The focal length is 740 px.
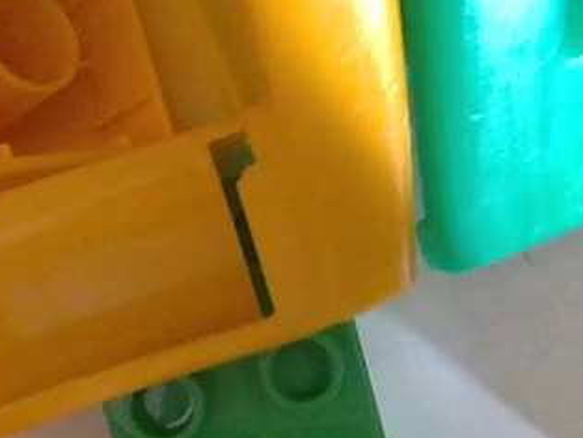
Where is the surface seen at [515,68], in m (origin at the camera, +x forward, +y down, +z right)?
(0.056, -0.011, 0.017)

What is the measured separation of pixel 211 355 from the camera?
70 mm

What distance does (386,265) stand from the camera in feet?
0.222

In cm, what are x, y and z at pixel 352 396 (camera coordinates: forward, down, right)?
(8.4, 2.0, 0.7)

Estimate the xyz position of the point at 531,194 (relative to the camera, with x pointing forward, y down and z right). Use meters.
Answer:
(0.067, -0.002, 0.022)

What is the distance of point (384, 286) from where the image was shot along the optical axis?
7.0cm

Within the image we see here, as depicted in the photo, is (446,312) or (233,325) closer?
(233,325)

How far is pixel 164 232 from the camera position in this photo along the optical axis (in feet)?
0.203

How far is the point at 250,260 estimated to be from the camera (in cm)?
6.7

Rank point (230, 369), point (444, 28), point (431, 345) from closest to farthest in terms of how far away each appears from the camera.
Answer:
point (444, 28), point (230, 369), point (431, 345)

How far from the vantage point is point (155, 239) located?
6.2 cm

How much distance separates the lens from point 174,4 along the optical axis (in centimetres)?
9.9

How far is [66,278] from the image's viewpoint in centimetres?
6.2

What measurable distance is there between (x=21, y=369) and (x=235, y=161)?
0.093 feet

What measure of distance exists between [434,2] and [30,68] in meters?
0.053

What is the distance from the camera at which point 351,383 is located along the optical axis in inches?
3.30

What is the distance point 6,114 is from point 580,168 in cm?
6.1

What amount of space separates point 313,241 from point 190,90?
0.136 ft

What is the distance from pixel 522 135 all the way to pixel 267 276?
2.5 centimetres

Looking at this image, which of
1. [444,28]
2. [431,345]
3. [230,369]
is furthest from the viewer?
[431,345]

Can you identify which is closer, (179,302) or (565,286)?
(179,302)

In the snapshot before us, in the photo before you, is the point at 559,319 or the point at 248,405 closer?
the point at 248,405

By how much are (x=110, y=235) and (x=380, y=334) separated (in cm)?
5.5
